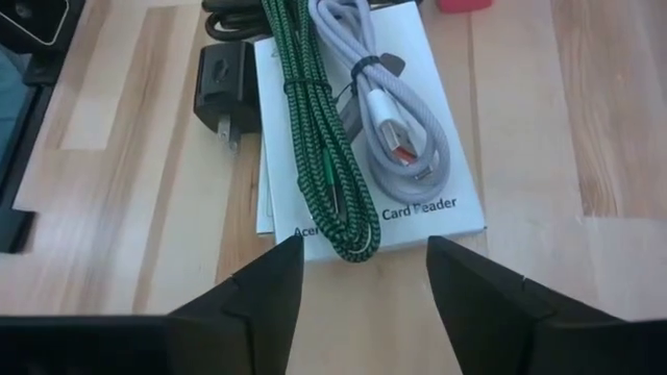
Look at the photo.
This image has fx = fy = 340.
- After a pan to centre the white printed card @ (459, 196) that stops halfway, on which side of centre does the white printed card @ (459, 196) remain, right or left?
= right
- Starting at the middle of the photo, does the path to the small black block @ (225, 77) head away from or towards the left border?
= towards
- Is the white printed card @ (459, 196) most distant from the right or left edge of the photo?
= left
